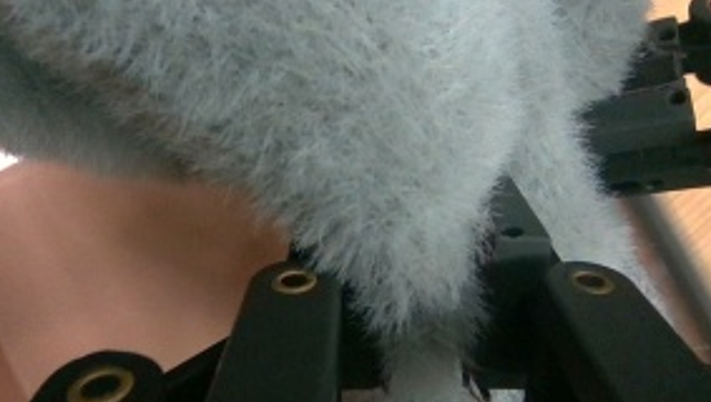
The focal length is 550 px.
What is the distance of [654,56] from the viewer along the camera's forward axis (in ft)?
0.358

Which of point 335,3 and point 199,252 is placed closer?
point 335,3

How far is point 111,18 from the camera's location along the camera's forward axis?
0.071 metres

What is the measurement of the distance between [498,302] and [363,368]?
0.022 metres

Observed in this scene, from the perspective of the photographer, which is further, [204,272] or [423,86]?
[204,272]

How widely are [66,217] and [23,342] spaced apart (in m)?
0.042

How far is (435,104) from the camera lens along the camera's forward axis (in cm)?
7.6

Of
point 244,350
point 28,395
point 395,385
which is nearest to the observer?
point 244,350

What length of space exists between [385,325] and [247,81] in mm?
39

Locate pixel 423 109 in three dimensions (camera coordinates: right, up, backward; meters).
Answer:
(0.010, 0.013, -0.076)

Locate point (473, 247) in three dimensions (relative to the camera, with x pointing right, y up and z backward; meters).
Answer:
(0.017, -0.007, -0.079)

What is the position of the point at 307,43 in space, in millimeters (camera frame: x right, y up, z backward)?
(-6, 21, -71)

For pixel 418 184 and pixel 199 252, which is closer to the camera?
pixel 418 184

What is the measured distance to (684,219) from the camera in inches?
11.21

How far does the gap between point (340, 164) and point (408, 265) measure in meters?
0.017

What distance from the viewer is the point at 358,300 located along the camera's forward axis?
0.077 m

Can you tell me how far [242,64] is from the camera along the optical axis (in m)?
0.072

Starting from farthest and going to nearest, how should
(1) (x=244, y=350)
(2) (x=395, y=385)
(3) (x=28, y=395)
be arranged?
(3) (x=28, y=395), (2) (x=395, y=385), (1) (x=244, y=350)

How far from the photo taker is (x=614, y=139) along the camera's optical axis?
0.336 ft

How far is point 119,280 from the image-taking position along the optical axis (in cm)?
18.7

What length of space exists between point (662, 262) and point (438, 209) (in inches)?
9.64

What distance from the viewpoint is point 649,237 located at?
0.275 metres

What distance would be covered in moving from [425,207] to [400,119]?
0.013 metres
